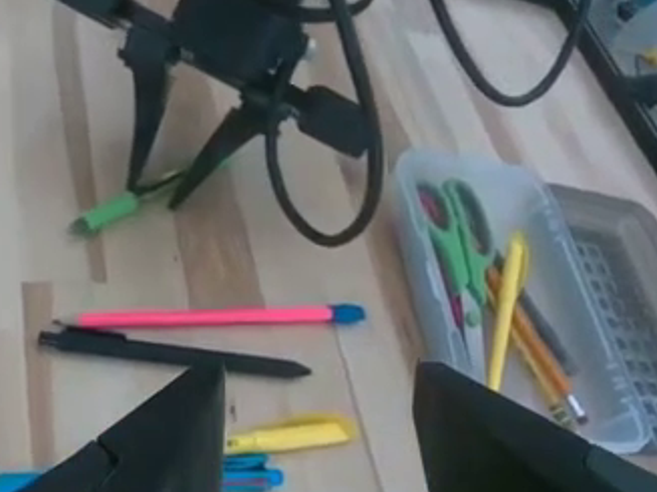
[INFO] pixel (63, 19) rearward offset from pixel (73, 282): 0.10 m
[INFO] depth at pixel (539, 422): 0.08 m
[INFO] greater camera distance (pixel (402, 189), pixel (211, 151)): Pixel (402, 189)
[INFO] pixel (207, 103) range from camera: 0.45 m
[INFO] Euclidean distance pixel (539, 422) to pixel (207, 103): 0.40 m
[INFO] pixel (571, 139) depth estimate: 0.66 m
